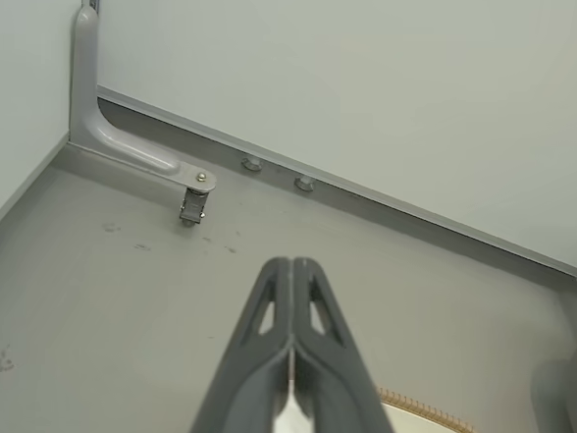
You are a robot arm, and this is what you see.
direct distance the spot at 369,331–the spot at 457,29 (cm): 43
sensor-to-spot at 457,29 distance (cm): 65
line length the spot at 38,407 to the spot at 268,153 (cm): 50
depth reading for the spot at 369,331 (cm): 70
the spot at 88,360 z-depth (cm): 53
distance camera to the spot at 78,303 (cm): 57
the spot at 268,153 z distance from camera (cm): 80
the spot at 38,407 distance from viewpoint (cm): 47
